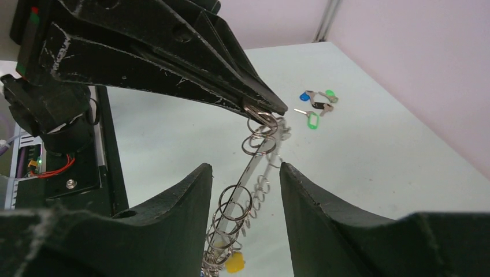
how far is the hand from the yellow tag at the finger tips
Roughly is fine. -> 0.26 meters
